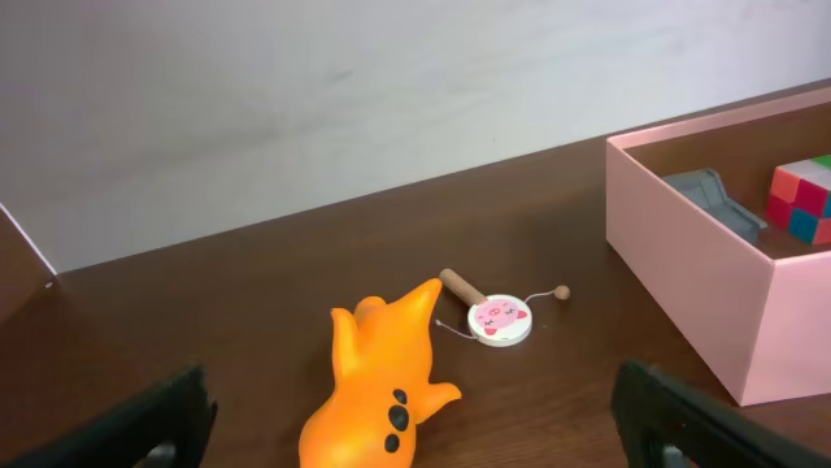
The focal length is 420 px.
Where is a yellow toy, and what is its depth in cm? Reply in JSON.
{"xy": [359, 430], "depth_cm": 21.6}
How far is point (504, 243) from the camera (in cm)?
43.8
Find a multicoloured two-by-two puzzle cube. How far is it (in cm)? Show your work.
Pixel: (800, 189)
Opposite edges: (799, 161), (799, 237)
Span in the image = 237 - 161 = 76 px
True span ≈ 6.1 cm
Distance from the camera = focal length * true span / span in the image = 420 * 6.1 / 76 = 33.7 cm
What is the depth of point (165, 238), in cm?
64.9
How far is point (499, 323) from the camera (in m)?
0.327
